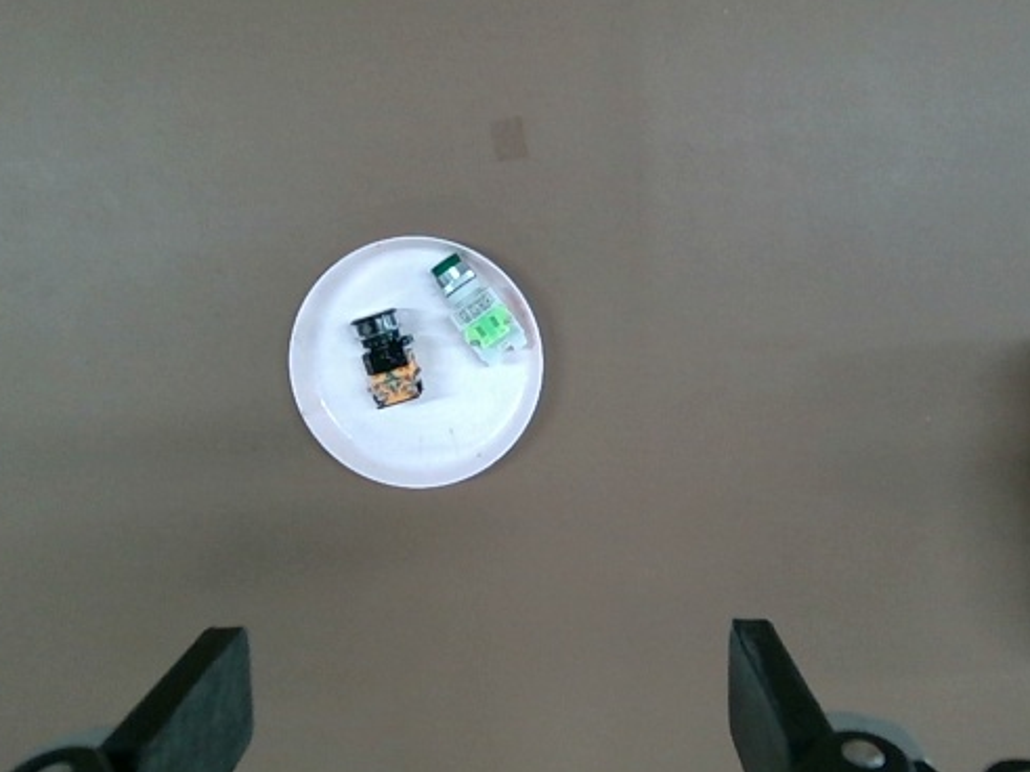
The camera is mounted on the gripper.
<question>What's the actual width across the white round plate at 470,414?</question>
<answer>18.5 centimeters</answer>
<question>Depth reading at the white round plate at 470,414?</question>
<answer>61.2 centimeters</answer>
